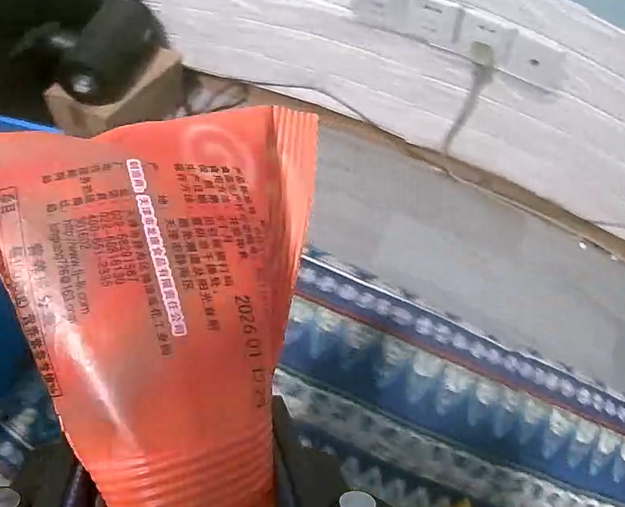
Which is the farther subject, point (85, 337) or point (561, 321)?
point (561, 321)

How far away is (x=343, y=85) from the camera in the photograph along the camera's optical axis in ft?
2.759

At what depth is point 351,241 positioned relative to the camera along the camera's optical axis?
795 mm

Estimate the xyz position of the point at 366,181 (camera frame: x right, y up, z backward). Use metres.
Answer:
(0.097, 0.125, -0.855)

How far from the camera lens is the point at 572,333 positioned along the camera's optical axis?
0.748m

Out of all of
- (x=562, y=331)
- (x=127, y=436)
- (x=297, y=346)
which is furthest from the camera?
(x=562, y=331)

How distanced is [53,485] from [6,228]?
0.047 m

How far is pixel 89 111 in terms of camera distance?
29.90 inches

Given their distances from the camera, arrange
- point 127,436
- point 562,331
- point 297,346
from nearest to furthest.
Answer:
point 127,436 < point 297,346 < point 562,331

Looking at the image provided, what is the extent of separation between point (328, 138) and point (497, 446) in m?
0.694

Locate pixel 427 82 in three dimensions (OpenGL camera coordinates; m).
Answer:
(0.200, 0.276, -0.763)

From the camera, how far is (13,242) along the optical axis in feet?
0.239

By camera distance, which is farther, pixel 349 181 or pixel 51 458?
pixel 349 181

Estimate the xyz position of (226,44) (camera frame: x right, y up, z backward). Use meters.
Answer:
(-0.141, 0.393, -0.855)

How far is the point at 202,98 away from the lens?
0.926 meters

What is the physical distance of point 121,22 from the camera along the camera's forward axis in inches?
30.32

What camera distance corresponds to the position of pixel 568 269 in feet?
2.639

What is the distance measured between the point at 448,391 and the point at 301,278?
4.87 inches

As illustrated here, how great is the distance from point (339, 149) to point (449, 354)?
0.627 meters

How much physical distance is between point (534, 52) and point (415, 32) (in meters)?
0.185

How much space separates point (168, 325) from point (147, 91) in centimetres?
84.4

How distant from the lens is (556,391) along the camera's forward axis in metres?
0.304

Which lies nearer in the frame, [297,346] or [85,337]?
[85,337]
